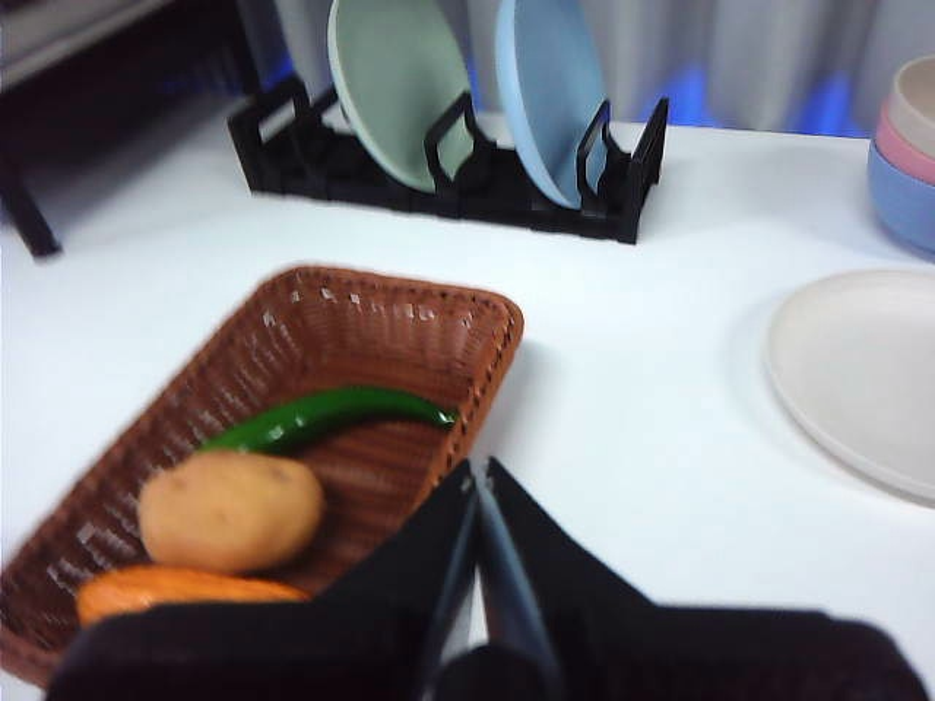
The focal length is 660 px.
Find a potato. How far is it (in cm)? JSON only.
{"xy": [228, 511], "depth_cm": 32.1}
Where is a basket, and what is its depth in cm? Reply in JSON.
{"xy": [316, 327], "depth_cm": 48.2}
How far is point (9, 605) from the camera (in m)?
0.30
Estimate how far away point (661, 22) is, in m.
0.68
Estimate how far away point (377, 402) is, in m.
0.41
